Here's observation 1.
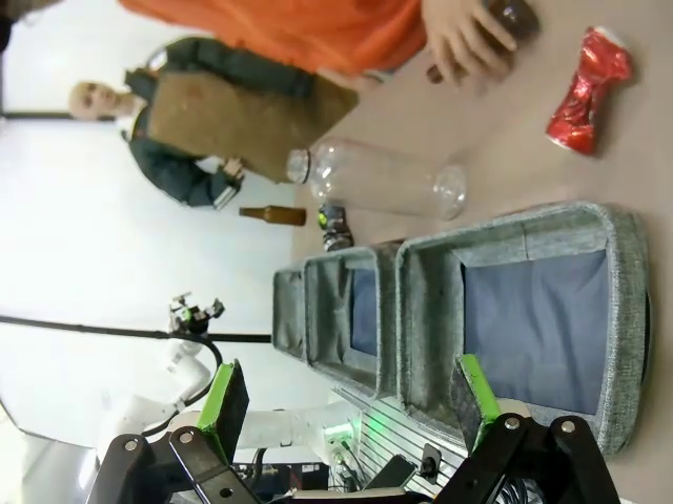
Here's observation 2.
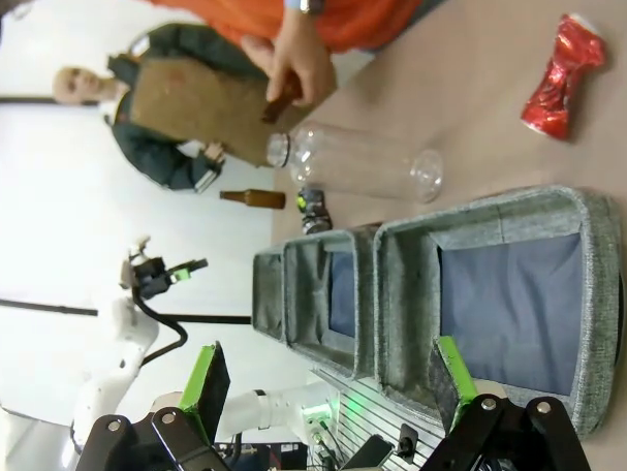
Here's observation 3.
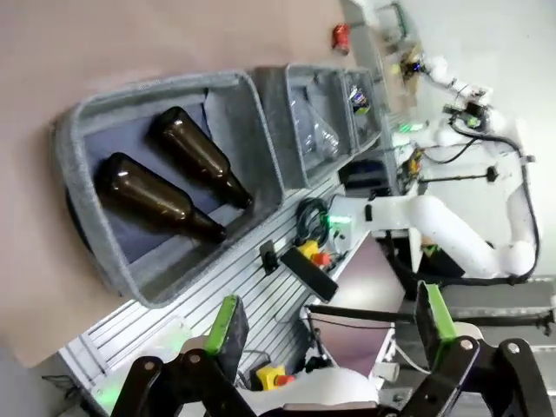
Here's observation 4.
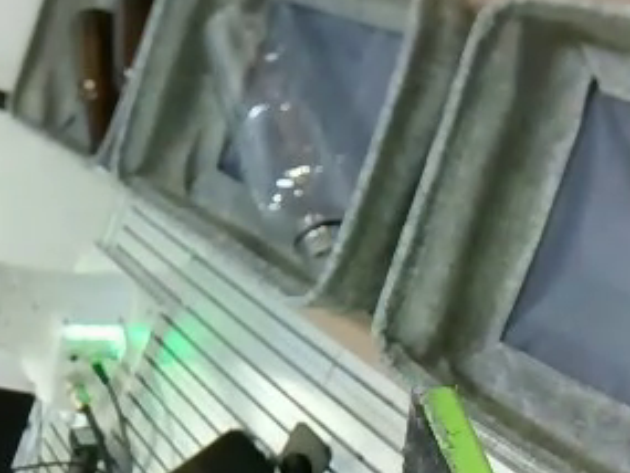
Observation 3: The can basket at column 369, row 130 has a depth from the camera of 1006 millimeters.
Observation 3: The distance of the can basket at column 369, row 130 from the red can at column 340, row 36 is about 332 millimeters.
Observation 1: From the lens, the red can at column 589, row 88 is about 267 millimeters away.
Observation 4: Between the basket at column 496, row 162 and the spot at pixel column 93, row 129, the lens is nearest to the basket at column 496, row 162.
